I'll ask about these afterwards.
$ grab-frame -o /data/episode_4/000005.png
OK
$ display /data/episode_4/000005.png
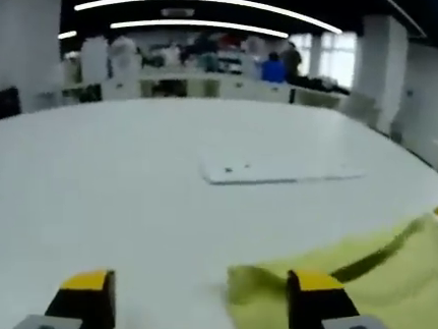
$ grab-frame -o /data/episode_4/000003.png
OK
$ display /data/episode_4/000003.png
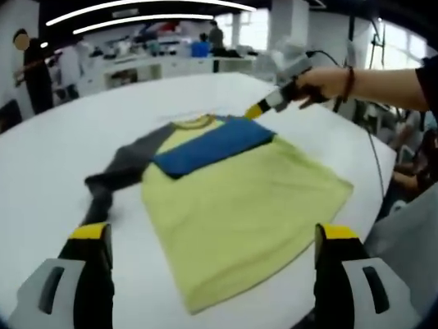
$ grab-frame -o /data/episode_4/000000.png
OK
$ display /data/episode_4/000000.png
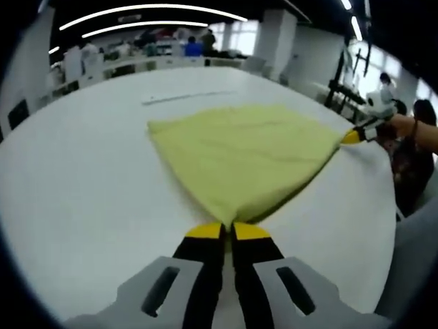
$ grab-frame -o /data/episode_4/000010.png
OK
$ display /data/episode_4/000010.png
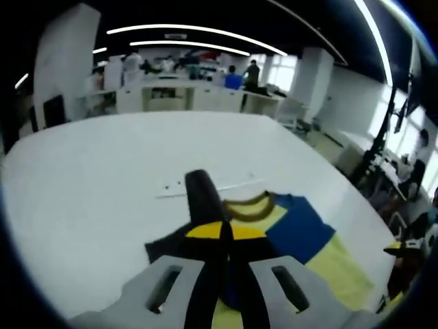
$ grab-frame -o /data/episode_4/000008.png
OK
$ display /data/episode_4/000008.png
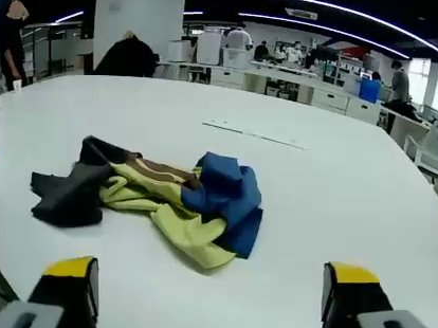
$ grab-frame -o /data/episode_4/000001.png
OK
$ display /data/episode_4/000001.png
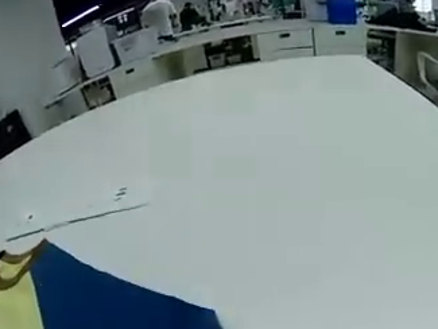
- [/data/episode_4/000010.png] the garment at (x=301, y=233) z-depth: 25.9 centimetres
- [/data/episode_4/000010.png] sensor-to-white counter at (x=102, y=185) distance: 26.7 centimetres
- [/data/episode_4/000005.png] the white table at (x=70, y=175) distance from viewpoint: 25.9 centimetres
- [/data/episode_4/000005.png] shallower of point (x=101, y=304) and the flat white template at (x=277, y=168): Point (x=101, y=304)
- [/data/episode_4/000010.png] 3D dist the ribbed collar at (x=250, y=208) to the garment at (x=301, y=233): 13.4 centimetres
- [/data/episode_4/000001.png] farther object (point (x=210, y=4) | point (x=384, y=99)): Point (x=210, y=4)
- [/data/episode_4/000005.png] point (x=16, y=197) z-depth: 19.4 centimetres
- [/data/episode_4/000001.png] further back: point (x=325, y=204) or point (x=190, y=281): Point (x=325, y=204)
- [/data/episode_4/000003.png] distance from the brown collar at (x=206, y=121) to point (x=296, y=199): 32.1 centimetres
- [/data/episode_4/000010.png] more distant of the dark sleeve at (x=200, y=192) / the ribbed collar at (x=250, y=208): The ribbed collar
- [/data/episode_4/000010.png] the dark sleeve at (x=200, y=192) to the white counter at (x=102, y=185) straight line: 30.9 centimetres
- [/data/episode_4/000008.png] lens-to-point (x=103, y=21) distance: 235.1 centimetres
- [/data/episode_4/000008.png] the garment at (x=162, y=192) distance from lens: 28.2 centimetres
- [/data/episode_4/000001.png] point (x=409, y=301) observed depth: 14.1 centimetres
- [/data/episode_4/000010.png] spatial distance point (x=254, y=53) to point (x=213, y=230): 685.9 centimetres
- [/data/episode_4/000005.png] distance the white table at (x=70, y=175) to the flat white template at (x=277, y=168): 30.8 centimetres
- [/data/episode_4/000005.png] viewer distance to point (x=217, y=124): 51.0 centimetres
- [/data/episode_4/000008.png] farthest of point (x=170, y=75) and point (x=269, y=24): Point (x=269, y=24)
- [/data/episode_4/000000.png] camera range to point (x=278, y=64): 326.4 centimetres
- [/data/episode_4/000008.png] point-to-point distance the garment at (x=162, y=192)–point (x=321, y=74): 572.4 centimetres
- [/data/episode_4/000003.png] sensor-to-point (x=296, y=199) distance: 27.6 centimetres
